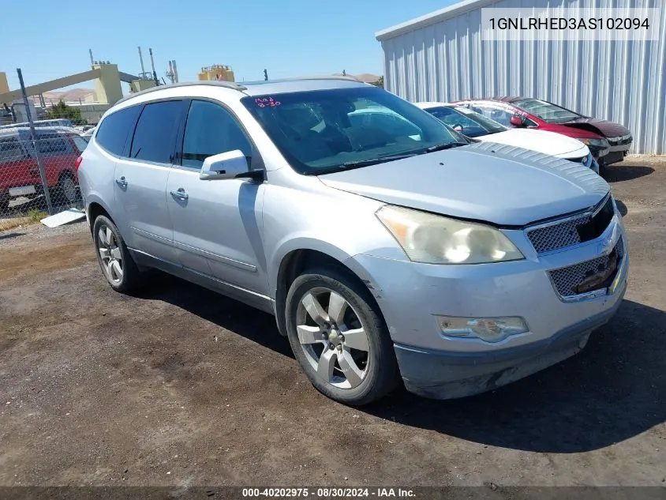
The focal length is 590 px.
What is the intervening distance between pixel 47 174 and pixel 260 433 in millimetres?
10202

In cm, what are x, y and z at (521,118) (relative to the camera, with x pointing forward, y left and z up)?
(1032, -328, 230)

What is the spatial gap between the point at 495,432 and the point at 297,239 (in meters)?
1.46

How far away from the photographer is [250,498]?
272 cm

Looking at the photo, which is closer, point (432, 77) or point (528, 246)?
point (528, 246)

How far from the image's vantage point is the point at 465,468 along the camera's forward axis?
2.76 metres

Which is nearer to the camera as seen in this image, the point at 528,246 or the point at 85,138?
the point at 528,246

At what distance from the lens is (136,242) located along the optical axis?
5.10 m

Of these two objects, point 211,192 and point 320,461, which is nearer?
point 320,461

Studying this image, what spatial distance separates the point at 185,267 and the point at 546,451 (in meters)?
2.89

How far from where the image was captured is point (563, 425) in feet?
9.91

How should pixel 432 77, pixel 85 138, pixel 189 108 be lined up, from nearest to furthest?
pixel 189 108
pixel 85 138
pixel 432 77

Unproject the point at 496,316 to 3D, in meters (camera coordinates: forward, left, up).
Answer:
(2.73, -0.76, -0.31)

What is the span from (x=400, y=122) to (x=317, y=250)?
1537 millimetres

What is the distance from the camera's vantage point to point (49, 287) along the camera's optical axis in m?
6.42

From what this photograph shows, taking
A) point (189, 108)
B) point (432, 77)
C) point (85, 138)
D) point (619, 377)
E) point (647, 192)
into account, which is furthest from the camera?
point (432, 77)

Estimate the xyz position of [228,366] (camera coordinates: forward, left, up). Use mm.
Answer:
(4074, 720, -804)

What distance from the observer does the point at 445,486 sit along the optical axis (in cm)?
265

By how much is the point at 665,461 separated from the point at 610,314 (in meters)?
0.76

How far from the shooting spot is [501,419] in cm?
314

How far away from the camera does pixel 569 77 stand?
13285mm

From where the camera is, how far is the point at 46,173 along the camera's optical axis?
11613 mm

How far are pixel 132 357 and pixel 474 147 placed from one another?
9.51 feet
